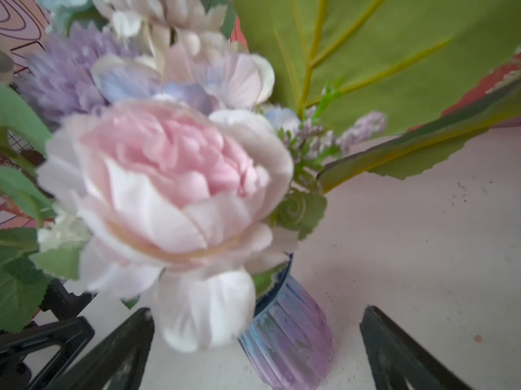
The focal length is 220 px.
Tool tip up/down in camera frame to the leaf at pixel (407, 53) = up
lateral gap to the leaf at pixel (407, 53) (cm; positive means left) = -5.3
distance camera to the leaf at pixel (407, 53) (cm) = 7.5
